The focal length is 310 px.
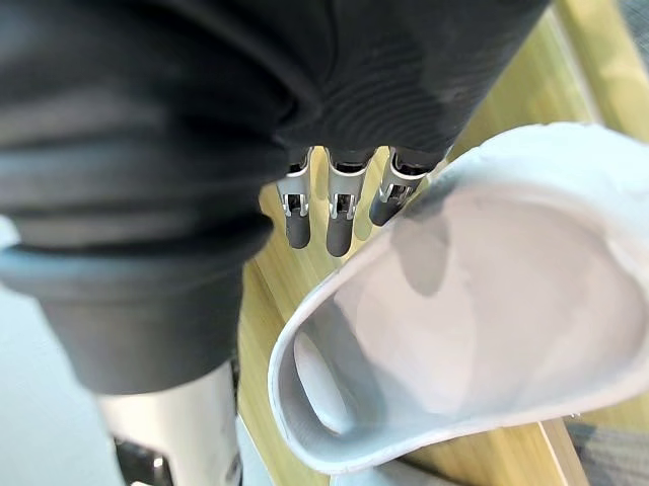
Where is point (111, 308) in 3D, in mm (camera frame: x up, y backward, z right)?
(-8, -47, -32)

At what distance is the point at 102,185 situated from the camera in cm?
4.0

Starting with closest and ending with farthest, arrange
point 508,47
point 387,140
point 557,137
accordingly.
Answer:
point 508,47 → point 387,140 → point 557,137

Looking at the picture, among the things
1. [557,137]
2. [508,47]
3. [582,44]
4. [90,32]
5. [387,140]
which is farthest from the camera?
[582,44]

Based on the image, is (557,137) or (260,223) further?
(557,137)

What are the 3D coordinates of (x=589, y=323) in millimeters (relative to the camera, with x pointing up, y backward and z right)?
(-29, -127, 116)

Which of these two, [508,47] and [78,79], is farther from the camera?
[508,47]

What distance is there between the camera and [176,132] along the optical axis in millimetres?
40

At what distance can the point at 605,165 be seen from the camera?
11.4cm

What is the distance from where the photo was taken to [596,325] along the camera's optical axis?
12.5cm

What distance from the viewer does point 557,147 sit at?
12.1 centimetres

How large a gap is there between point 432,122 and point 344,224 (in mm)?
81

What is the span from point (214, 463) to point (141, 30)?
0.242 ft

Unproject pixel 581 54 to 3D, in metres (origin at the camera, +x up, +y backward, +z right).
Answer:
(0.199, -0.294, 0.264)

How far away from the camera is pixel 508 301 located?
143 mm

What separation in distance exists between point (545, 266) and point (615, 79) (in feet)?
1.01

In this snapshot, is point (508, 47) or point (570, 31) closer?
point (508, 47)

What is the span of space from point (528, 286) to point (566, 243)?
0.02 metres

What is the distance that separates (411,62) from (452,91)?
0.01m

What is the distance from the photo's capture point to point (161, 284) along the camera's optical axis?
1.87 inches

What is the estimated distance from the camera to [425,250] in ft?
0.48

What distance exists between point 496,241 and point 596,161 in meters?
0.04

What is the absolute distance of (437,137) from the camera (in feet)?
0.26
